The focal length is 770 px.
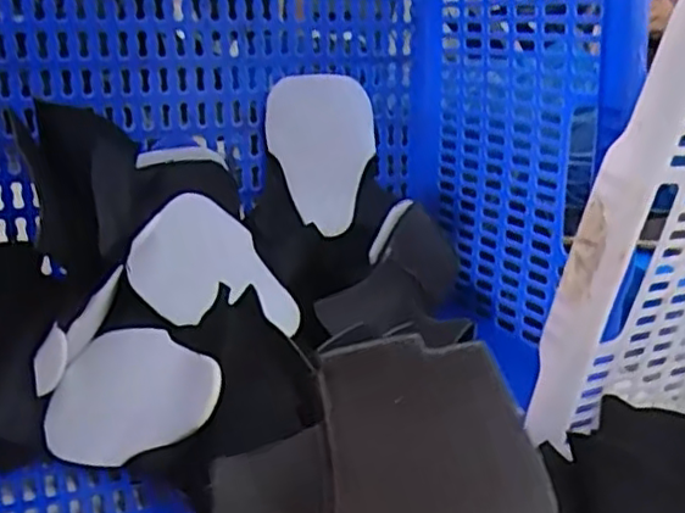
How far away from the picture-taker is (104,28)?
60.5 cm

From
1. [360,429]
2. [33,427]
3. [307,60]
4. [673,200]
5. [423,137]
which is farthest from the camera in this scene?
[423,137]

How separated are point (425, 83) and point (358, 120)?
0.281 feet

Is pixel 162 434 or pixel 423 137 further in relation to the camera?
pixel 423 137

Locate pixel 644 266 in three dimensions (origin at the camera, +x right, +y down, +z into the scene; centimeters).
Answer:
(20.0, 0.6, 51.1)

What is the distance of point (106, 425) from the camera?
21.12 inches

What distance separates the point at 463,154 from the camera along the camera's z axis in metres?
0.709

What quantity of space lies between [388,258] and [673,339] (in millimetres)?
229

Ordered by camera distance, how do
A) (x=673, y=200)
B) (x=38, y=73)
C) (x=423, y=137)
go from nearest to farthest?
(x=673, y=200) → (x=38, y=73) → (x=423, y=137)

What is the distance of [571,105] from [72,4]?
0.395 metres

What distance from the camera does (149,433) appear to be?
20.75 inches

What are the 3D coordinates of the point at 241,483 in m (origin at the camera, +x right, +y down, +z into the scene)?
(-0.042, 0.096, 0.329)

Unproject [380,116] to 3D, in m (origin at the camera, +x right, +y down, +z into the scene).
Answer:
(0.036, -0.132, 0.726)

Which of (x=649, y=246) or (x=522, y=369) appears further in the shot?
(x=522, y=369)

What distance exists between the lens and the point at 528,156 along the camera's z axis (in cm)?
65.3

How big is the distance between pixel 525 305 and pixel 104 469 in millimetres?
364

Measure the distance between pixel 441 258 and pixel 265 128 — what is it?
0.191m

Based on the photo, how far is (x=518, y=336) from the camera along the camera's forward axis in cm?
67.8

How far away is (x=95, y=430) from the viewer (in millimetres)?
536

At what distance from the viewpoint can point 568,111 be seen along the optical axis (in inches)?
22.85

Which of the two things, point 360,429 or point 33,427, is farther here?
point 33,427

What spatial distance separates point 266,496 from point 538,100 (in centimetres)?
40.3

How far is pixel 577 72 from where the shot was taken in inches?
22.25
